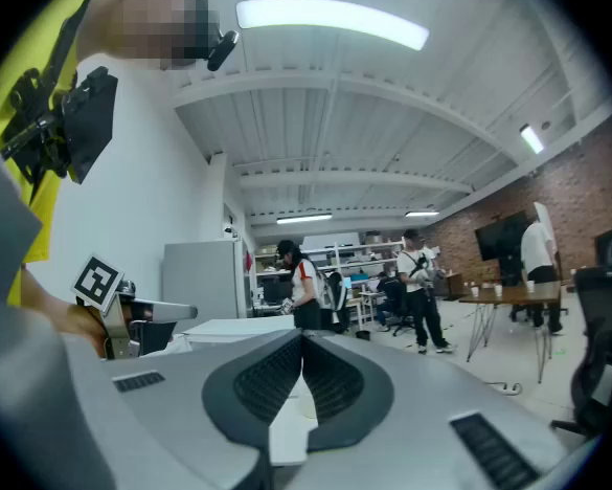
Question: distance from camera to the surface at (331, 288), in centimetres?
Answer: Around 165 cm.

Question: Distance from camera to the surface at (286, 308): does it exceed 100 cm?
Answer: Yes.

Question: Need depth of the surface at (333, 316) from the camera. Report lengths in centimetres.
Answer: Around 180 cm.

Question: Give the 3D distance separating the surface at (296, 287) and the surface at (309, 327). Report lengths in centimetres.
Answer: Around 41 cm.

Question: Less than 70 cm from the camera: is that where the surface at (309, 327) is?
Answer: No.

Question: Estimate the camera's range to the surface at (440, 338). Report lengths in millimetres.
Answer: Around 1419 mm.

